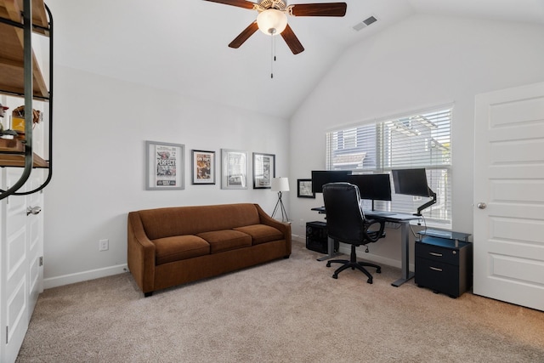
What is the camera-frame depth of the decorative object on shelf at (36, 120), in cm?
109.9
